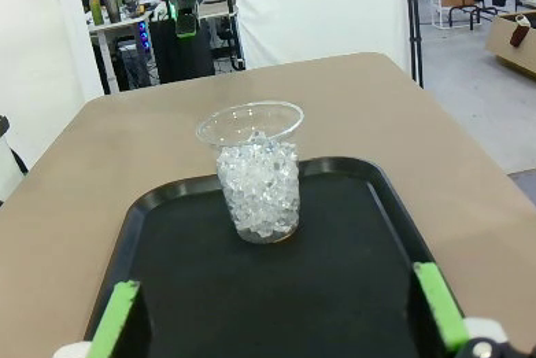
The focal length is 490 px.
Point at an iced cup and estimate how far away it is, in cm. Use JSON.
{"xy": [261, 173], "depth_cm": 39.5}
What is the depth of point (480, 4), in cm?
451.2
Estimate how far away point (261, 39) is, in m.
2.60
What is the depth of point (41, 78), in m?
1.92
